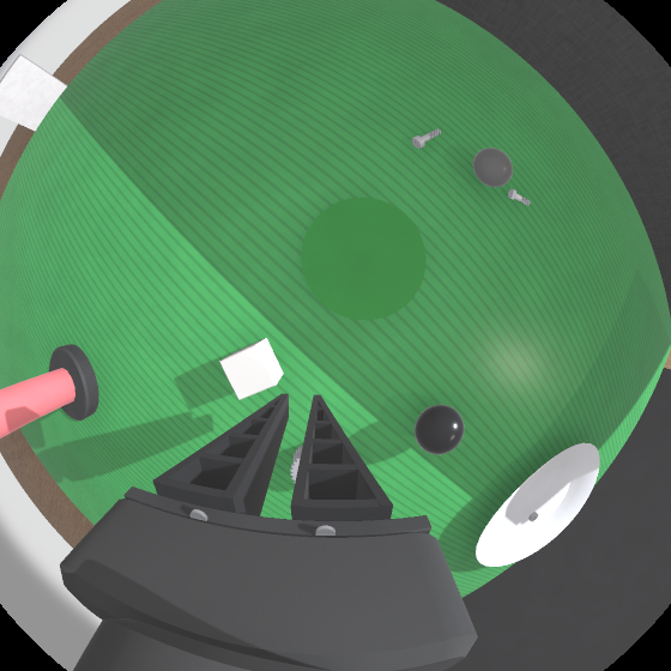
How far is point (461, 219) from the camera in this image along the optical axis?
0.637 feet

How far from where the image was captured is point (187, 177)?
186mm

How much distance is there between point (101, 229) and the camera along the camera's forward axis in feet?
0.619

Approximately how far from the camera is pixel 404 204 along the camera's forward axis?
0.632 feet

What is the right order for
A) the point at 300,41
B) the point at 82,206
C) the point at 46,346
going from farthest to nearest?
1. the point at 46,346
2. the point at 82,206
3. the point at 300,41

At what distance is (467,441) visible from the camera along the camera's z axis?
0.730 feet

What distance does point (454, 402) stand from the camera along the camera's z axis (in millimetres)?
216

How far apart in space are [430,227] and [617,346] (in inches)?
12.45

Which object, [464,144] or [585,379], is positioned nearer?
[464,144]

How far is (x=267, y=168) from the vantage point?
187 millimetres

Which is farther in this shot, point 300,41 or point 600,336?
point 600,336

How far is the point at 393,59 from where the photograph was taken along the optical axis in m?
0.167

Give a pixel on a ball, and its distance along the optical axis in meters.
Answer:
(439,429), 0.180 meters

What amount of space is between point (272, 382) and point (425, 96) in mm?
295

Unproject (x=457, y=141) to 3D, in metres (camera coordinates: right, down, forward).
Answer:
(0.112, -0.178, 0.183)

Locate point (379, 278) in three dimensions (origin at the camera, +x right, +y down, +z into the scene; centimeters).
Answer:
(3.3, -4.3, 19.7)

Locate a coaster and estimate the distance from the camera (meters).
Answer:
(363,259), 0.195 meters

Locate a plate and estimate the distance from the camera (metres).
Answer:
(542, 499), 0.237 metres

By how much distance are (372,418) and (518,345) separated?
15.3cm

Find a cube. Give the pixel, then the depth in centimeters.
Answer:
(252,369), 17.8 centimeters

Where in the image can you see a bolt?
[421,140]

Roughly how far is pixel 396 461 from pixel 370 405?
2.55 inches
